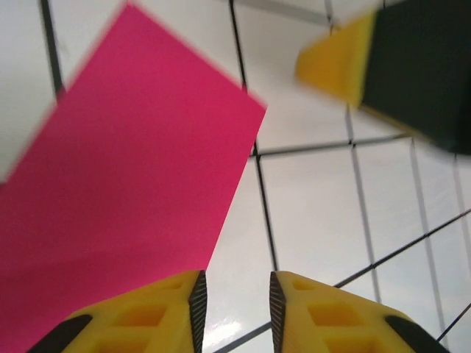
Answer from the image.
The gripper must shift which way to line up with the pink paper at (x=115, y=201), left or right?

Confirmed: left.

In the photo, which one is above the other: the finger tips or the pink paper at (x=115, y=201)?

The pink paper at (x=115, y=201) appears above the finger tips in the photo.

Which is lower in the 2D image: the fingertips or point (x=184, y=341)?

In the 2D image, point (x=184, y=341) appears lower than the fingertips.

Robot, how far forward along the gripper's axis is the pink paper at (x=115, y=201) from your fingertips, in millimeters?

Close to 43 mm.

